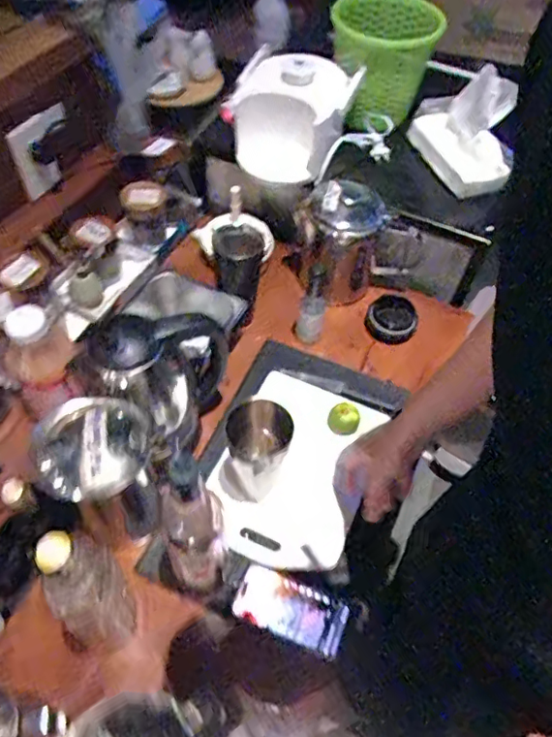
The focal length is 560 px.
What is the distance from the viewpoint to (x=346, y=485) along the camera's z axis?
751 mm

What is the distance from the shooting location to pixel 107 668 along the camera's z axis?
661 millimetres

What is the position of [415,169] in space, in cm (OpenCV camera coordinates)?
(27.1, -38.5, 108.5)

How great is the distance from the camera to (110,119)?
972 millimetres

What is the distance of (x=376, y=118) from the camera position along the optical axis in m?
1.041

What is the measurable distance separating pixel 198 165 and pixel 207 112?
0.329 ft

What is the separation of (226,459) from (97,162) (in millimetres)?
591

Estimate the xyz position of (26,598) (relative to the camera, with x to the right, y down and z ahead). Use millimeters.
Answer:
(-332, 306, 746)

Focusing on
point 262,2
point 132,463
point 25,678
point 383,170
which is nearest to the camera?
point 132,463

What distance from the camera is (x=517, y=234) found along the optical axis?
0.951m

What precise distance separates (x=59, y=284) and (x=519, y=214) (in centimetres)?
77.4

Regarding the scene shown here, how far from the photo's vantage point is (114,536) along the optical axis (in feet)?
2.615

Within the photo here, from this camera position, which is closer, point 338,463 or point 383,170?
point 338,463

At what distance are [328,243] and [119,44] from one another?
48.5cm

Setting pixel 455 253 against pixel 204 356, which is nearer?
pixel 204 356

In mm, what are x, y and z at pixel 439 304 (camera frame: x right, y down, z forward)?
(292, -115, 1003)

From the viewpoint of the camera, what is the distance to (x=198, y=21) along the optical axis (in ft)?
3.691

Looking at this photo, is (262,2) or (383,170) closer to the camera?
(383,170)

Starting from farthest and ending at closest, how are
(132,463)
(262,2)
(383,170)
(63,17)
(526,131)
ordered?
(262,2)
(383,170)
(526,131)
(63,17)
(132,463)

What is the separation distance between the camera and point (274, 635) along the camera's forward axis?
701mm

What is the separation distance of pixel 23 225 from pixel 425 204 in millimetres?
727

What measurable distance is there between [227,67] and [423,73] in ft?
1.404

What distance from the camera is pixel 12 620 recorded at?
0.725m
